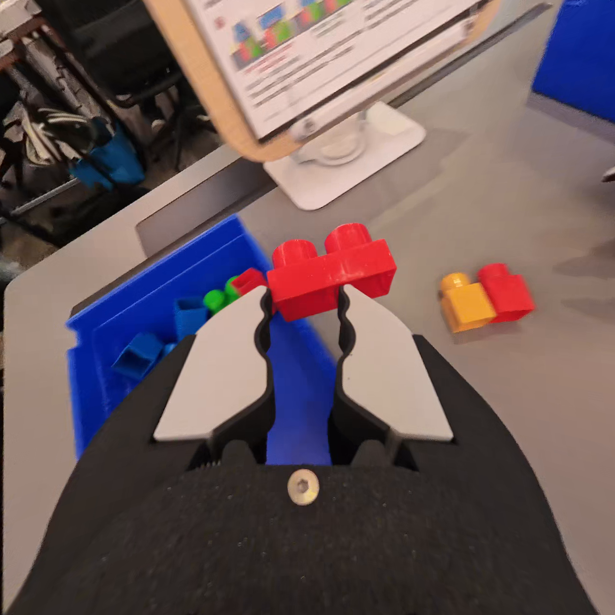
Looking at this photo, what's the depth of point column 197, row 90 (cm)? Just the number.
23.1
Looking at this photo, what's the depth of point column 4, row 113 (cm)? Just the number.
155.8
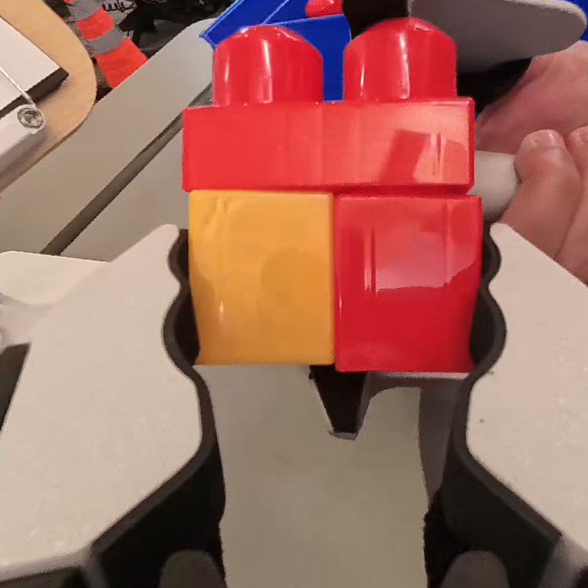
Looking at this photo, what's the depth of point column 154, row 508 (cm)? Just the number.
6.8
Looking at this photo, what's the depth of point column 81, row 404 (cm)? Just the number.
8.2
